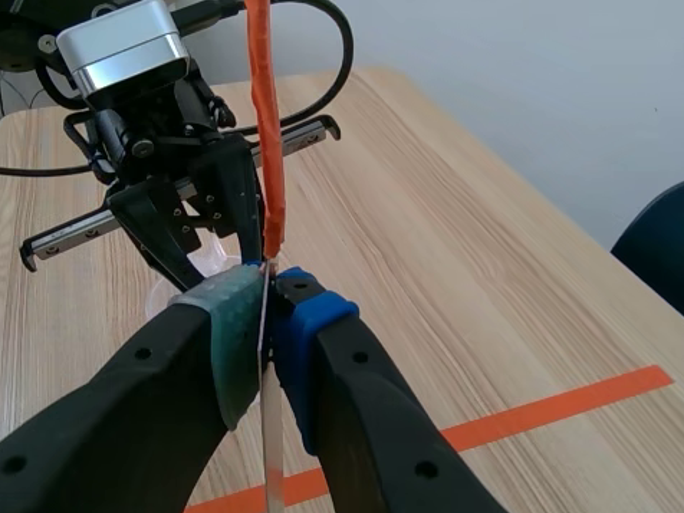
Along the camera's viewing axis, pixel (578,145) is 40.4 in out.
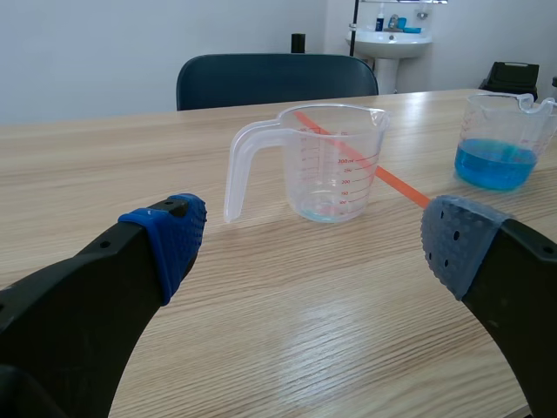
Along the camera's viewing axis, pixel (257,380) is 7.2 in out.
